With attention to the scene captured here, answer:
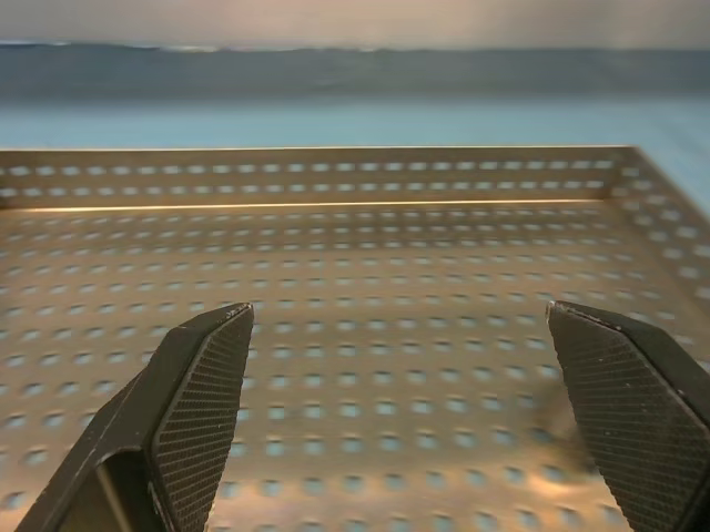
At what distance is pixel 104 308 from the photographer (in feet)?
0.780

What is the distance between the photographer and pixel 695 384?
64 millimetres

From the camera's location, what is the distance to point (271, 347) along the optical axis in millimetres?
226

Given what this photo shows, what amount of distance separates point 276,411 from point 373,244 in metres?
0.126

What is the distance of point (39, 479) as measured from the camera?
178 millimetres

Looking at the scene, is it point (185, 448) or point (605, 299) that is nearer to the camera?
point (185, 448)

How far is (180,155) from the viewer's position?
0.890 ft

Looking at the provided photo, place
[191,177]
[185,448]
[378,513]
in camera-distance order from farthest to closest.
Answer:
[191,177] > [378,513] > [185,448]

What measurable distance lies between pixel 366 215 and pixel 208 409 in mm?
238

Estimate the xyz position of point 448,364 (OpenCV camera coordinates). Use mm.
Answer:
(51, 50, 222)

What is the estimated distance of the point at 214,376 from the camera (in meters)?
0.077

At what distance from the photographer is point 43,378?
0.208m

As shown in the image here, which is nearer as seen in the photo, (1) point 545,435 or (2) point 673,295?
(1) point 545,435

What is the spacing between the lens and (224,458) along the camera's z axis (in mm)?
82

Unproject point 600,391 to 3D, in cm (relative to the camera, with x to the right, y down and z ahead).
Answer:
(4.7, 2.4, 8.1)

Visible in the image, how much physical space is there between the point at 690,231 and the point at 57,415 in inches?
13.73

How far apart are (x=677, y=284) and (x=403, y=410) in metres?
0.192

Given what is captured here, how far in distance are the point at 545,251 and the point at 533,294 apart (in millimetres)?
43

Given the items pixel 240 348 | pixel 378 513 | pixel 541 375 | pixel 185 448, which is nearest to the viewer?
pixel 185 448

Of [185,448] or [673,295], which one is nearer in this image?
[185,448]

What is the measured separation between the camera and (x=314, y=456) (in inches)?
7.36

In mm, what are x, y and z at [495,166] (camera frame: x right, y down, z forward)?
(100, -67, 295)

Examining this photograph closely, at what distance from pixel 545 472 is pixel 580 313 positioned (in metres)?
0.129
